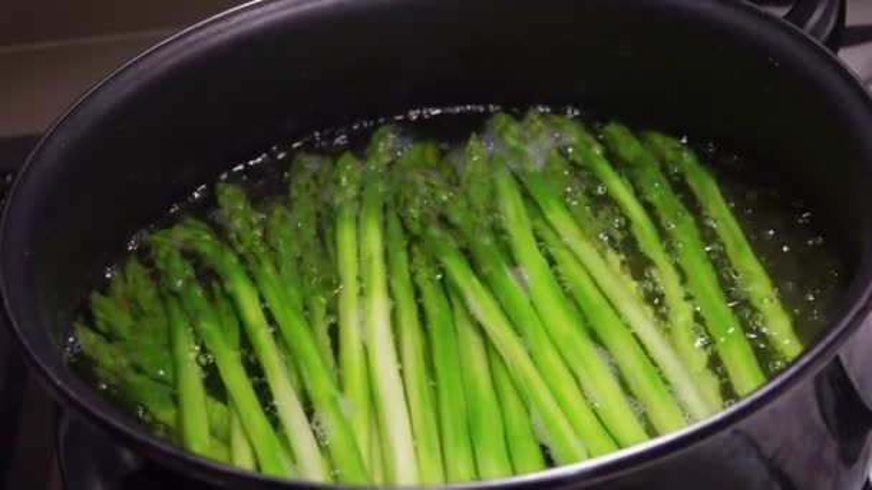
The bundle of asparagus at (438, 307) is how far from the asparagus spear at (382, 318) in centimeters? Reply in plain English. Answer: About 1.8 centimeters.
